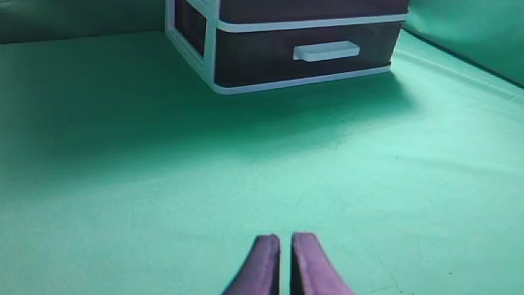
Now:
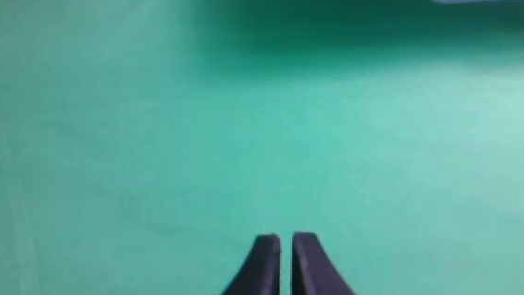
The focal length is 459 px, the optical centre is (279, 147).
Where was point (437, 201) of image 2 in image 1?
[215, 286]
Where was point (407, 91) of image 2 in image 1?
[193, 184]
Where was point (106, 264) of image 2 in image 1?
out of view
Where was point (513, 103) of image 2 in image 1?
[273, 187]
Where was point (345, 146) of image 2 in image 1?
[140, 247]
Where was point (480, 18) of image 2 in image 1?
[252, 108]
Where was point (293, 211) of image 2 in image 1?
out of view
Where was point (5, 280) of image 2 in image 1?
out of view
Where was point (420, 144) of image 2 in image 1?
[203, 235]
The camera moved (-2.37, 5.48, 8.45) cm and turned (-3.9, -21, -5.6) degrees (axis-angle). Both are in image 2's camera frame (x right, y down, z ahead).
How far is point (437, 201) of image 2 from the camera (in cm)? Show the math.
Same point in image 1: (215, 286)
Lens distortion: small
With the camera's turn undone = (215, 286) rotated by (3.9, 21, 5.6) degrees = (373, 255)
Disparity in x = 373 - 437 = -64 px
Pixels from centre = 373 - 279 = 94 px
Depth = (focal length * move right - pixels from centre * move ahead) / disparity = (459 * (-2.37) - 94 * 8.45) / (-64) = (-1087.83 - 794.3) / (-64) = -1882.13 / (-64) = 29.4 cm
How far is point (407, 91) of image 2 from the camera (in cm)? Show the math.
Same point in image 1: (193, 184)
Lens distortion: small
With the camera's turn undone = (193, 184) rotated by (3.9, 21, 5.6) degrees = (361, 152)
Disparity in y = 152 - 91 = 61 px
Pixels from centre = 152 - 147 = 5 px
Depth = (focal length * move down - pixels from centre * move ahead) / disparity = (459 * 5.48 - 5 * 8.45) / 61 = (2515.32 - 42.25) / 61 = 2473.07 / 61 = 40.5 cm
